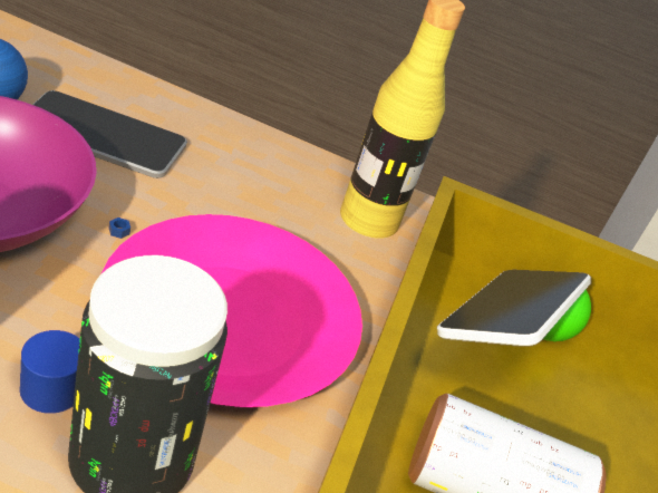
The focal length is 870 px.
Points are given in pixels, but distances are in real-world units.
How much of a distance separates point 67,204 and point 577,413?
17.79 inches

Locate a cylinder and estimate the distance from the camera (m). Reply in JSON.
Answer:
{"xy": [49, 370], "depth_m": 0.570}

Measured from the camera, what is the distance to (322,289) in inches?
28.62

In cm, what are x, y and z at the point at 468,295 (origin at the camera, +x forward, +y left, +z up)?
(78.8, -12.8, -4.4)

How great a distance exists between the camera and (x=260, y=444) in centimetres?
61.3

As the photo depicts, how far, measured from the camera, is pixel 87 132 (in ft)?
2.69

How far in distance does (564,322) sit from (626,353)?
0.09m

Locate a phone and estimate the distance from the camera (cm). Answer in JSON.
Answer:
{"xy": [515, 307], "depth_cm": 65.5}

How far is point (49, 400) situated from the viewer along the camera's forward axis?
1.908ft

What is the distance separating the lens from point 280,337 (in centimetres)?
68.9

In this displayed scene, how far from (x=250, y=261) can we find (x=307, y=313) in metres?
0.07

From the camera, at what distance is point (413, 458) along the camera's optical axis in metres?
0.62

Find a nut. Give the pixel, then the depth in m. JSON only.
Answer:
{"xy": [117, 224], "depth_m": 0.742}

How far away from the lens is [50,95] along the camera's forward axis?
0.85 m

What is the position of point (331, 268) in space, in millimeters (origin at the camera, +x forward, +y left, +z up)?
(737, -2, -18)

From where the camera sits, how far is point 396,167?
76.8 centimetres
